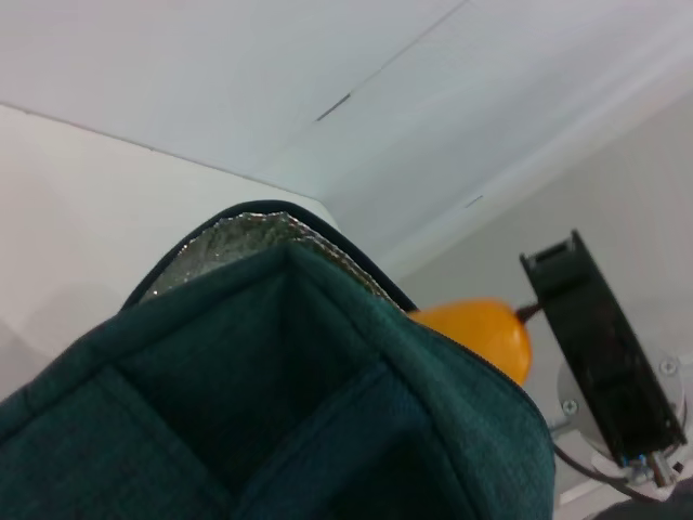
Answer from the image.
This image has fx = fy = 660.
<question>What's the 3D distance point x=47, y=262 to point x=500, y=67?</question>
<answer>approx. 23.3 inches</answer>
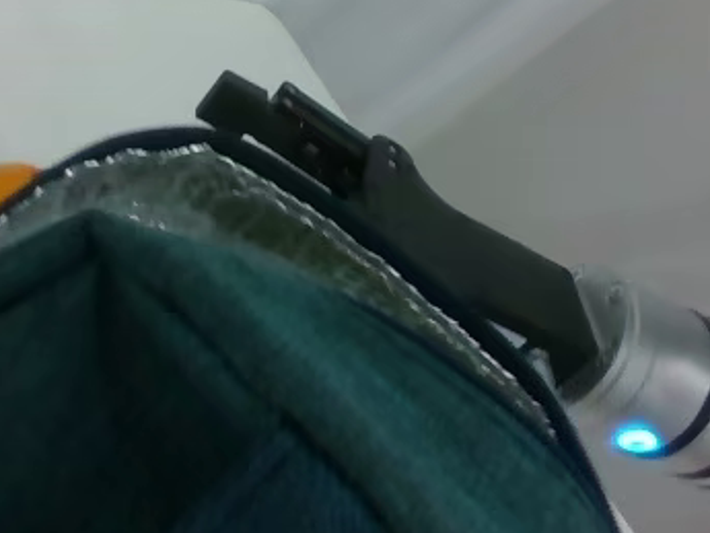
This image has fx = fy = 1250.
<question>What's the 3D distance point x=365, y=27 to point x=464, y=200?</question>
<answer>approx. 28.9 inches</answer>
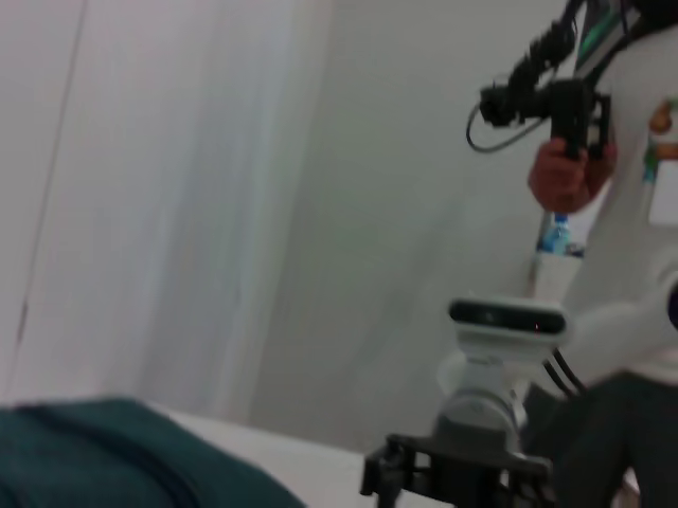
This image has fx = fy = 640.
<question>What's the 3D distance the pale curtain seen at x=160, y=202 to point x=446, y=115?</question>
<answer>approx. 42.3 inches</answer>
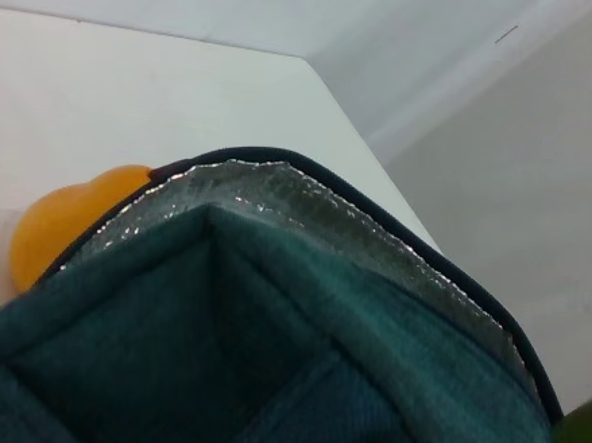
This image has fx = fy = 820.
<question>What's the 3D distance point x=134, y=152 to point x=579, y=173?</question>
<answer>approx. 52.3 inches</answer>
